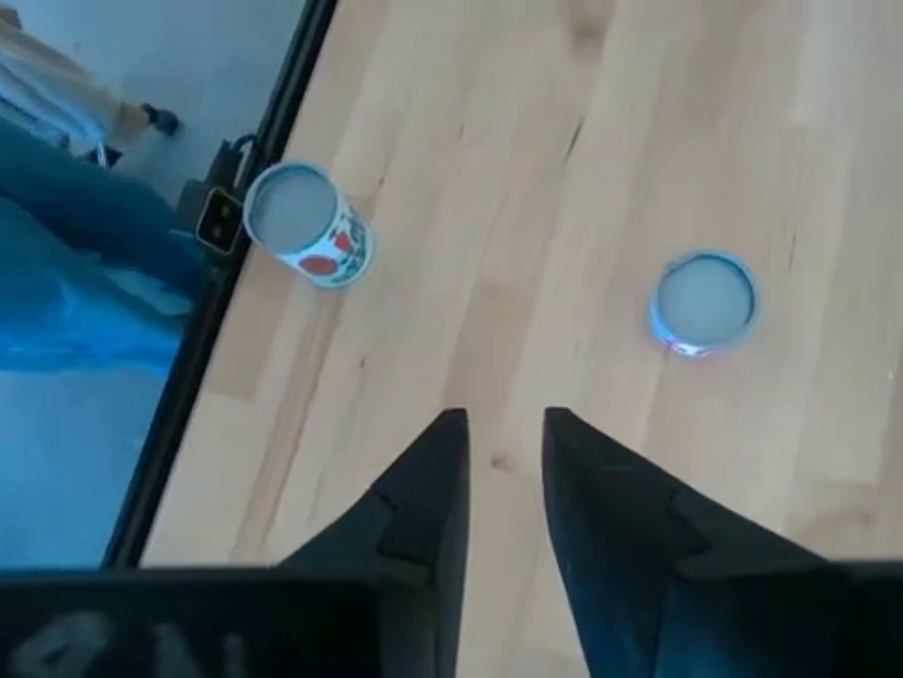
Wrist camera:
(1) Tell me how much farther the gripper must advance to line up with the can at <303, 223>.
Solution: Close to 31.2 centimetres.
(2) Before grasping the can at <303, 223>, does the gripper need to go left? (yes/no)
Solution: yes
